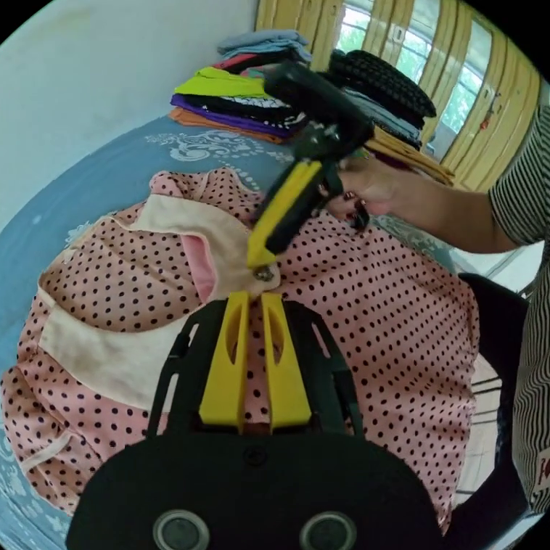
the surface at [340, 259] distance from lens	34 cm
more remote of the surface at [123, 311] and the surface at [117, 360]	the surface at [123, 311]
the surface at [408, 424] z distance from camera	21 cm
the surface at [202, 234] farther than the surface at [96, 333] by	10 cm
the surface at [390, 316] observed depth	31 cm
